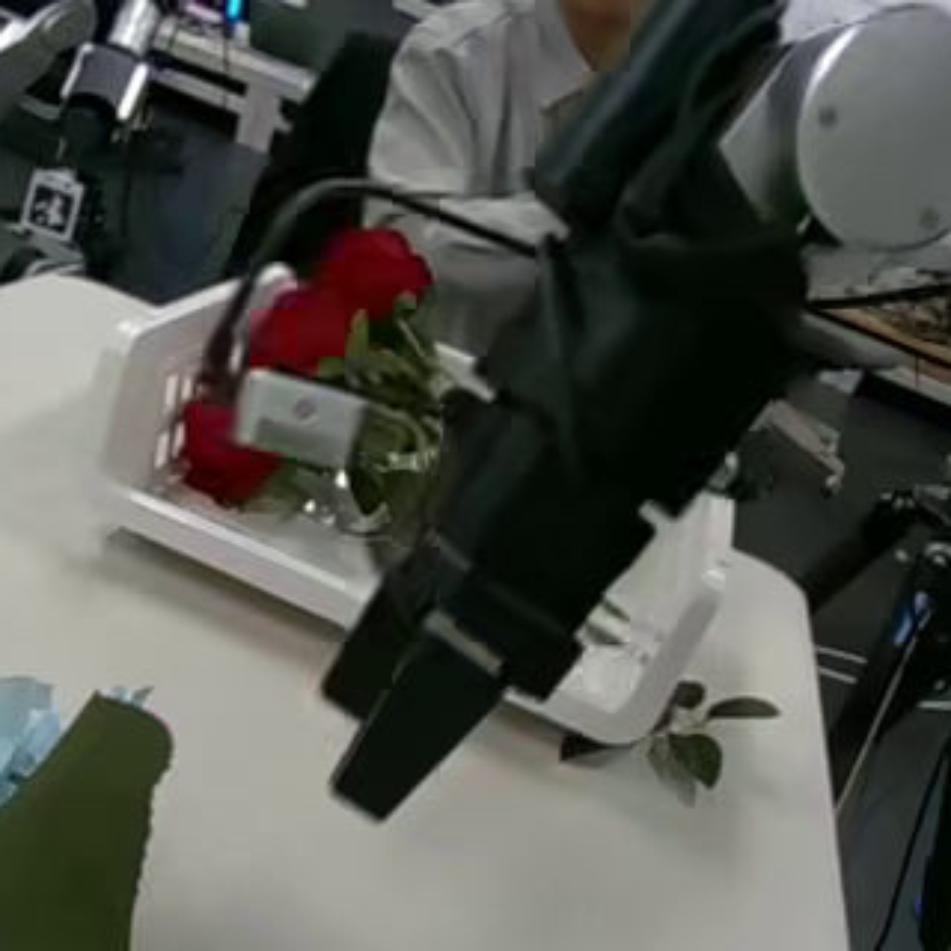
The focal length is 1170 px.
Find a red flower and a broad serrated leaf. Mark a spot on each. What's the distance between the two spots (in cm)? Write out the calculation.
Red flower: pixel (212, 453), depth ~ 73.6 cm
Broad serrated leaf: pixel (52, 890), depth ~ 31.6 cm
Offset across the image ~ 18.8 cm
Depth offset = 73.6 - 31.6 = 42.0 cm
Distance = sqrt(offset across the image**2 + depth offset**2) = sqrt(18.8**2 + 42.0**2) = 46.0 cm
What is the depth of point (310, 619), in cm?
69.0
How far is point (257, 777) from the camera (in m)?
0.554
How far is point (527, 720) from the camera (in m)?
0.674
